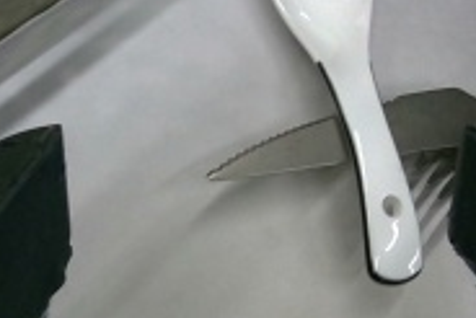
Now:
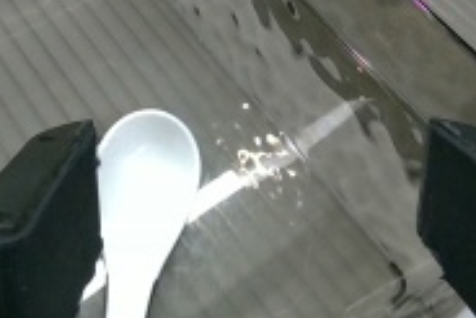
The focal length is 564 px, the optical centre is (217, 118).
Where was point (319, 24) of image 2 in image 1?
out of view
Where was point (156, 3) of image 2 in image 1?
out of view
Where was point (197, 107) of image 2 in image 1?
out of view
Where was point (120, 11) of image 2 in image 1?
out of view
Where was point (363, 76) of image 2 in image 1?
out of view
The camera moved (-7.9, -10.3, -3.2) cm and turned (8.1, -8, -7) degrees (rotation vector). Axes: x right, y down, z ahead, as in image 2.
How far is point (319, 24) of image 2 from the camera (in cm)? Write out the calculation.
Match in image 1: out of view, so can't triangulate
Depth by eye: about 20.9 cm
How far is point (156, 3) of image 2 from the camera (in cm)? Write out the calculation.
Match in image 1: out of view, so can't triangulate
Depth by eye: about 29.4 cm
